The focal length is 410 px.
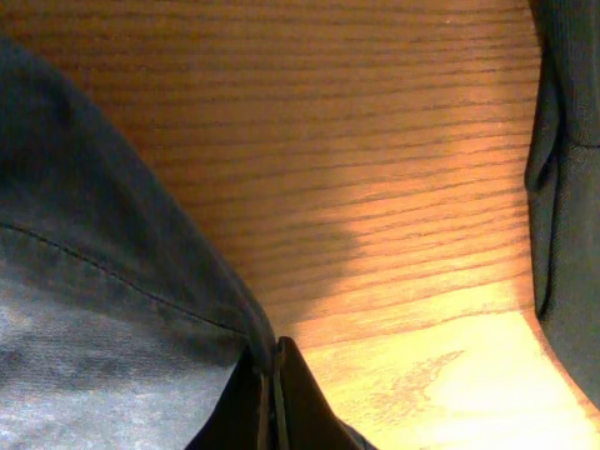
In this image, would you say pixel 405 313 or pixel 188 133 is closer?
pixel 188 133

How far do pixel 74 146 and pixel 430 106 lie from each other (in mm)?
102

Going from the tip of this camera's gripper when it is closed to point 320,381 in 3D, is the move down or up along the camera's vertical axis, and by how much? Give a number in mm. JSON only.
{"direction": "down", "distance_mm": 25}

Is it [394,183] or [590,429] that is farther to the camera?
[590,429]

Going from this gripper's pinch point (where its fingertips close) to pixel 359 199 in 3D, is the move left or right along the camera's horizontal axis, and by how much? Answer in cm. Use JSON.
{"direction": "right", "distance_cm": 2.6}

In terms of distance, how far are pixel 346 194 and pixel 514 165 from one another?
0.065m

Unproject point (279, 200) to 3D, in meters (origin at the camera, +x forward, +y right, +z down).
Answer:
(0.120, -0.006, -0.007)

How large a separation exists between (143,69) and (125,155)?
0.85 inches

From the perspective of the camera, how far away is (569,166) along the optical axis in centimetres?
14.9

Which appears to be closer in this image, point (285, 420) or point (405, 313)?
point (285, 420)

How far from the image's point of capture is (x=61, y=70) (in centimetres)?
8.8

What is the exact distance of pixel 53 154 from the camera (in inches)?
3.75

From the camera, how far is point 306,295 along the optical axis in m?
0.137

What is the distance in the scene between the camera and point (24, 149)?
93 mm

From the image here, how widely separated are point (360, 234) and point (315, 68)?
54 mm

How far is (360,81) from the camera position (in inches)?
4.58

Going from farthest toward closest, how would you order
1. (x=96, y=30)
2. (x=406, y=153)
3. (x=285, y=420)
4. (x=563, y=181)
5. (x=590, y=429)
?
(x=590, y=429) > (x=563, y=181) > (x=406, y=153) > (x=96, y=30) > (x=285, y=420)

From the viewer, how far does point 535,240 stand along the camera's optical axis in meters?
0.164

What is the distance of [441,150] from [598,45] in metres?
0.056

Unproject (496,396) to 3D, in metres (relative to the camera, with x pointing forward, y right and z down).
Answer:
(0.198, 0.092, 0.081)

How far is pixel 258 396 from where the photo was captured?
0.067 meters

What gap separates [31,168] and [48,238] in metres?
0.019

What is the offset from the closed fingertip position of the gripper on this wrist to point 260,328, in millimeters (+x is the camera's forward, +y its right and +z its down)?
(33, -5, -2)

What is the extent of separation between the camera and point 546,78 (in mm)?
137

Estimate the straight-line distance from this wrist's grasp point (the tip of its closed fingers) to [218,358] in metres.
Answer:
0.040

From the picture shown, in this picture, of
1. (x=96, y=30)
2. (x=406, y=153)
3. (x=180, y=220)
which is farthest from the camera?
(x=406, y=153)

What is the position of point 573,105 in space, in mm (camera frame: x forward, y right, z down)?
(140, 89, -39)
